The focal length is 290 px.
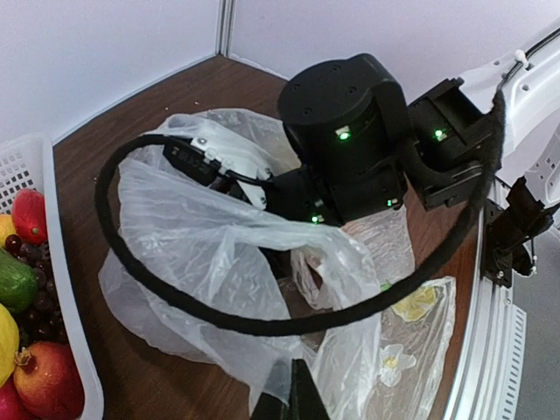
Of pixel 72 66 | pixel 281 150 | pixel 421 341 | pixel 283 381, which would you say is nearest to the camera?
pixel 283 381

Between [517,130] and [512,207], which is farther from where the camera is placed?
[512,207]

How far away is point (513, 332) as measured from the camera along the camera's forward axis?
337 mm

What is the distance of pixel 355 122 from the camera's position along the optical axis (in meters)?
0.15

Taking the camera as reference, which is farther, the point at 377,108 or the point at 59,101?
the point at 59,101

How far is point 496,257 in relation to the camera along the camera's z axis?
0.40 metres

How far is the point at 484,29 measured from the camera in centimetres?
39.0

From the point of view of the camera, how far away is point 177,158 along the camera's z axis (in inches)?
7.45

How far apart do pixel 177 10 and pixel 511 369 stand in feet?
2.93

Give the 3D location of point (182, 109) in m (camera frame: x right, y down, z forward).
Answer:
(-0.194, -0.203, 0.498)

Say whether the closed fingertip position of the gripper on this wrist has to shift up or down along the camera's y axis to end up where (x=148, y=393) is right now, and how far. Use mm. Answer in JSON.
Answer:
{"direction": "down", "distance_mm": 117}

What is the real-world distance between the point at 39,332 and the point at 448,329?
1.496ft

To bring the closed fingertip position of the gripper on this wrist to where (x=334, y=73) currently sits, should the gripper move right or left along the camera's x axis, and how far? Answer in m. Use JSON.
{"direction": "right", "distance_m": 0.026}

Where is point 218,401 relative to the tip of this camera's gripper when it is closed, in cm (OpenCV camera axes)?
(-6.8, 12.3, 15.0)

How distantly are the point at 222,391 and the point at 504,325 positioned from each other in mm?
402

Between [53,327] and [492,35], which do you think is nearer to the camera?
[53,327]

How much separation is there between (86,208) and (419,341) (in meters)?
0.45

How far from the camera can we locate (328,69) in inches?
6.29

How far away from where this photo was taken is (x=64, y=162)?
37.6 cm

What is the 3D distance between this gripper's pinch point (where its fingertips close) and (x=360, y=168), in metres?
0.13

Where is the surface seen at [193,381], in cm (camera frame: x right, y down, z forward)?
(-9.2, 15.9, 25.0)

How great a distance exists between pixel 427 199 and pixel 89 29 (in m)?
0.56

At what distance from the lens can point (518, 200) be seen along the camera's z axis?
0.36 m

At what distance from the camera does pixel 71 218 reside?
32.3 centimetres

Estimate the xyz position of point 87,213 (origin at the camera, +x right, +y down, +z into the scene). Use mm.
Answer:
(-267, -7, 333)

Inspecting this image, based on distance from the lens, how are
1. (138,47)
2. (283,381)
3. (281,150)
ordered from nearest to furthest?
(283,381)
(281,150)
(138,47)

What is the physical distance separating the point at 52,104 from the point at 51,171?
259 mm
